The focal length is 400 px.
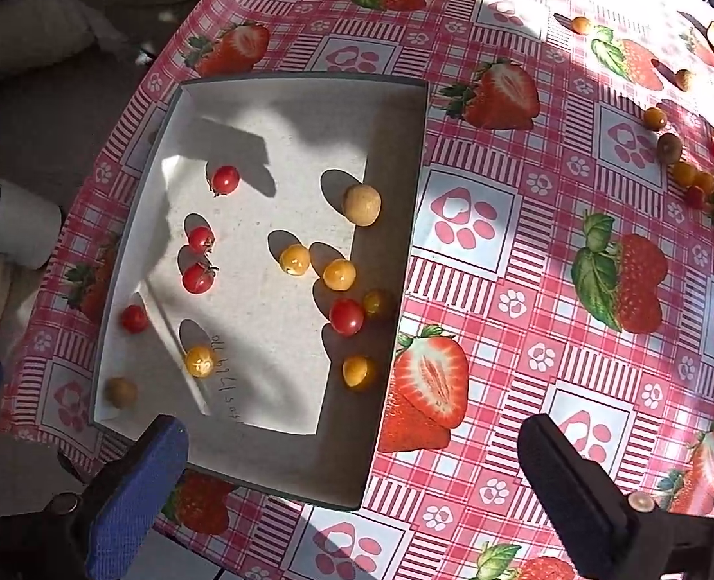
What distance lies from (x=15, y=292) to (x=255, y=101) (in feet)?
4.324

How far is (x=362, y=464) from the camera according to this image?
0.240 meters

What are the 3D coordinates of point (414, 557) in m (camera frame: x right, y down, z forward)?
(0.040, 0.183, 0.225)

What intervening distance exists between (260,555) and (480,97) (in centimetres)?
39.6

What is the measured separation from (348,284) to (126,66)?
144.9 centimetres

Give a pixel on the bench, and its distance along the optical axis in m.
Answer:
(554,266), 0.255 m

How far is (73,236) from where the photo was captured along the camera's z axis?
26.8 cm

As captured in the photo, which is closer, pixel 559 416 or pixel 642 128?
pixel 559 416

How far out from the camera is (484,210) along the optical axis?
0.888 feet

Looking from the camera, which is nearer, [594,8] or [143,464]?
[143,464]

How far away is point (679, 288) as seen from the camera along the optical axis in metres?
0.236

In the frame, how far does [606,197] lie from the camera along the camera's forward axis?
10.21 inches

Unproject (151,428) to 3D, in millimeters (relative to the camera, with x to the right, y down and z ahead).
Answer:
(-58, 38, 96)

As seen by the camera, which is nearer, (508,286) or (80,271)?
(508,286)

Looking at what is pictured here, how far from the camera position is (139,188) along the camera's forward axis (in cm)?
27.1

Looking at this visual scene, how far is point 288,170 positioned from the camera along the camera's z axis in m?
0.291

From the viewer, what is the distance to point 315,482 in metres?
0.239

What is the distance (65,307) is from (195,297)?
13.1 cm
